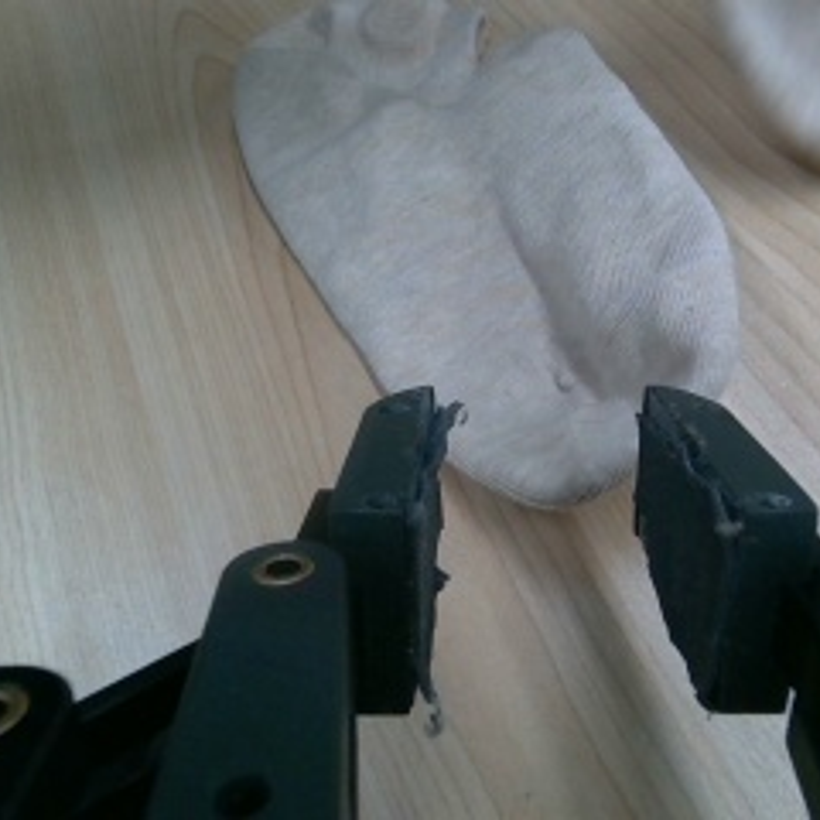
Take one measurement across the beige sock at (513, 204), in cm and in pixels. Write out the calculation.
Real size: about 7.9 cm
Edges: (346, 327), (639, 114)
Apparent size = sqrt((639 - 346)^2 + (327 - 114)^2) = 362 px
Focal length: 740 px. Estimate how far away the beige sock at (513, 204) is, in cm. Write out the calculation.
Depth = focal length * real size / apparent size = 740 * 7.9 / 362 = 16.1 cm
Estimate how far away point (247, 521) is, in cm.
15.2
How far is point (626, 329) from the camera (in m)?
0.133
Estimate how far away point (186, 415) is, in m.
0.168
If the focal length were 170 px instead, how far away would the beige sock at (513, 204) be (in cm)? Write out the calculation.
Depth = focal length * real size / apparent size = 170 * 7.9 / 362 = 3.7 cm
